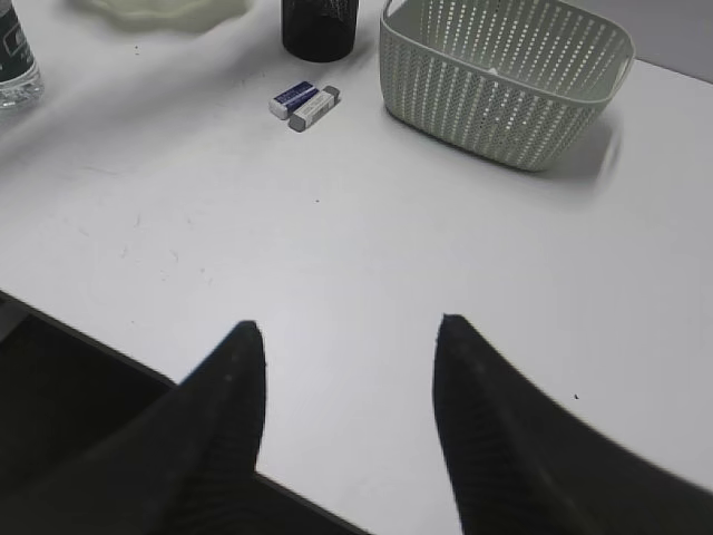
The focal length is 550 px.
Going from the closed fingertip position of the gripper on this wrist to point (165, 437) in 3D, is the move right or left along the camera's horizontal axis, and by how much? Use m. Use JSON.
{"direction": "left", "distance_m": 0.025}

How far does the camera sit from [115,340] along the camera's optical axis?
347mm

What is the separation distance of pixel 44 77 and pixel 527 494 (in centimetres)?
55.8

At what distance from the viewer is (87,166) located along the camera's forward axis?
17.16 inches

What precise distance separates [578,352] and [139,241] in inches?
12.44

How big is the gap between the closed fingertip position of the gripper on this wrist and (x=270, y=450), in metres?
0.218

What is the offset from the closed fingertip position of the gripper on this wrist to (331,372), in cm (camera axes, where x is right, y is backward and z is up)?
(-1.6, -22.4, -5.4)

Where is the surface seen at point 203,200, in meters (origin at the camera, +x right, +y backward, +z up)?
(-0.121, -0.425, 0.037)

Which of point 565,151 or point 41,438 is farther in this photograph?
point 41,438

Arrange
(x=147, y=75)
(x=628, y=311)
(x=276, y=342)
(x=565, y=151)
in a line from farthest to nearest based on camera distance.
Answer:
(x=147, y=75) > (x=565, y=151) > (x=628, y=311) > (x=276, y=342)

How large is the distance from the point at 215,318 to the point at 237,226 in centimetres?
8.0

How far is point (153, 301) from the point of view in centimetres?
36.7

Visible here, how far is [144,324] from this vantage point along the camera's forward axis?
0.356 metres

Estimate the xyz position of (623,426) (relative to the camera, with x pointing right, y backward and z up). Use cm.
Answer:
(16.3, -34.0, -11.1)

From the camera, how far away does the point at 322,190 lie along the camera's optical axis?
443 mm

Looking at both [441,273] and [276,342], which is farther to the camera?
[441,273]

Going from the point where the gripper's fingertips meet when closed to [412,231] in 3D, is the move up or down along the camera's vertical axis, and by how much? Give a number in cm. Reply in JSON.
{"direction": "up", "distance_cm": 3.8}

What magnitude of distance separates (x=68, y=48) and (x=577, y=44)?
476 millimetres

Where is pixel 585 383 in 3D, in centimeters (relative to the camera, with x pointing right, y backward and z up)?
(14.6, -35.5, -8.8)

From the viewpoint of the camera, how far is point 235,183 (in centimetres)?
43.9

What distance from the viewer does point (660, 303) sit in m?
0.401

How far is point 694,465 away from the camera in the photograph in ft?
1.081

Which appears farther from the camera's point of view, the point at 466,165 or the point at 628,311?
the point at 466,165

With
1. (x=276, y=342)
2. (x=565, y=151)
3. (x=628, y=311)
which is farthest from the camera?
(x=565, y=151)

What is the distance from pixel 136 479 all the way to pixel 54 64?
0.550 meters

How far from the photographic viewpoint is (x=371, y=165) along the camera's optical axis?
1.530 ft

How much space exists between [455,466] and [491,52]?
19.97 inches
